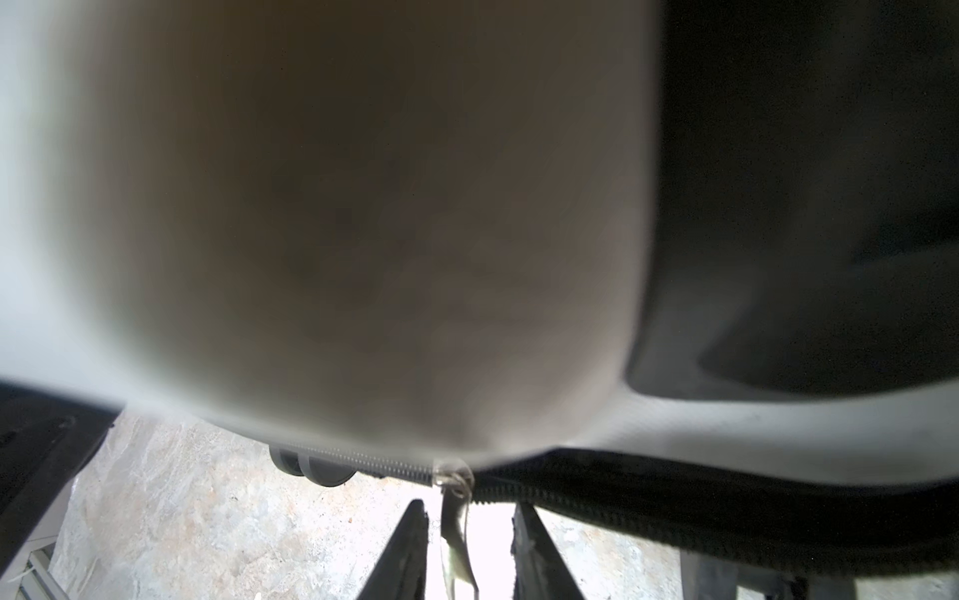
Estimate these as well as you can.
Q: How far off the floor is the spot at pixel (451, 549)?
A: 12.5cm
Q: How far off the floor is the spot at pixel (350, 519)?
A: 0.0cm
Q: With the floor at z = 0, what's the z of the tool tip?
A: 12.8cm
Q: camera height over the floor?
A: 22.1cm
